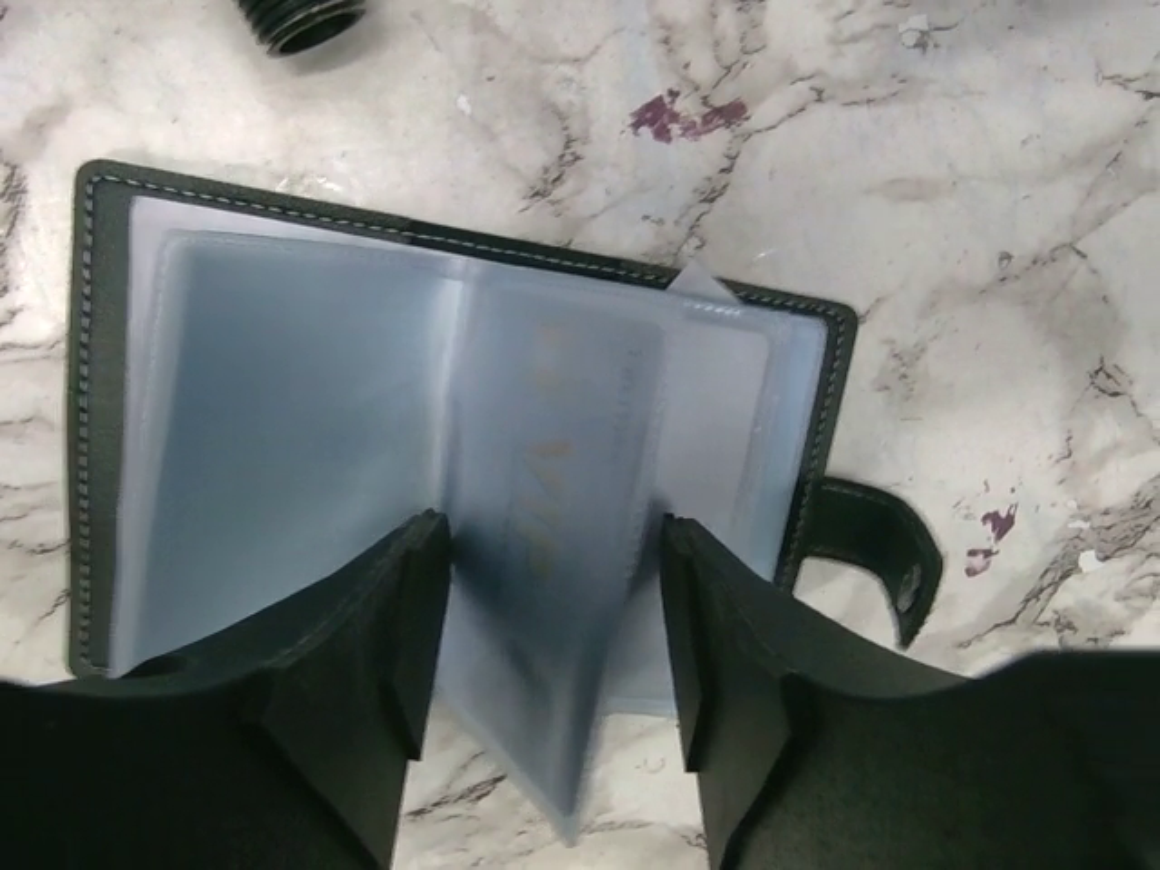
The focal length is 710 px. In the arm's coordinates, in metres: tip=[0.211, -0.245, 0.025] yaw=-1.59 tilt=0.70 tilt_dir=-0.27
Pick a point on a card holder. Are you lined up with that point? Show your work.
Card holder: at (100, 363)
Where the gripper would land, going straight down: (553, 533)
Gap right in the image: about -0.087 m
Gap up in the image: about 0.037 m
Image right, in the arm's axes = (cos(yaw), sin(yaw)) = (cos(-1.59), sin(-1.59)) = (-0.019, -1.000)
Image up, in the arm's axes = (-sin(yaw), cos(yaw)) = (1.000, -0.019)
Move = gap right * image right + gap up * image up = -0.087 * (-0.019, -1.000) + 0.037 * (1.000, -0.019) = (0.039, 0.086) m
New position = tip + move = (0.211, -0.245) + (0.039, 0.086) = (0.250, -0.159) m
Distance to move = sqrt(0.039^2 + 0.086^2) = 0.094 m
Lined up (within 0.02 m)? 0.094 >= 0.02, so no
